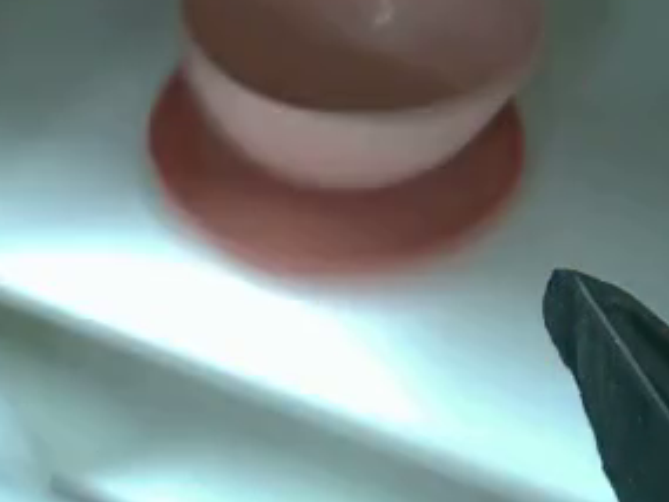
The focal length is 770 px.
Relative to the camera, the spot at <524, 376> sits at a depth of 0.324 m.
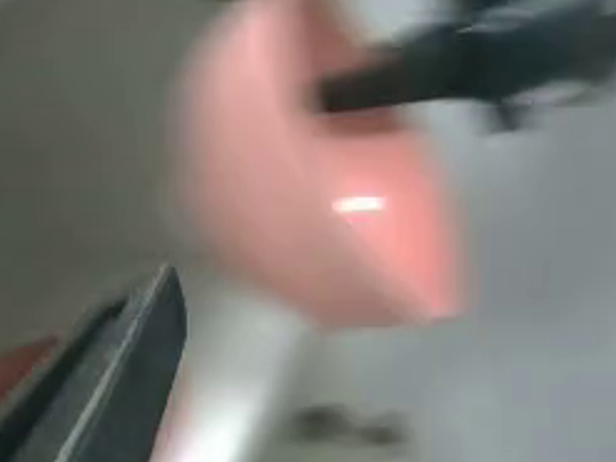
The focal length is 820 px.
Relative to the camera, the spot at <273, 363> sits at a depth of 0.549 m.
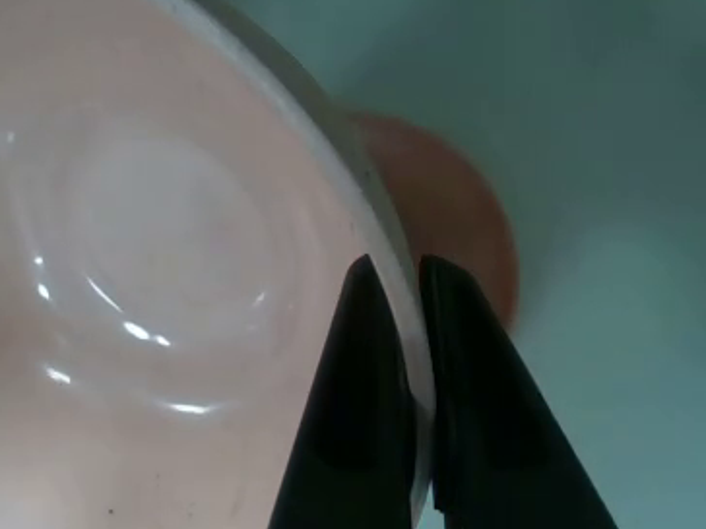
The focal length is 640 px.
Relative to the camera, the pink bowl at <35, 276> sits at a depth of 0.175 m.
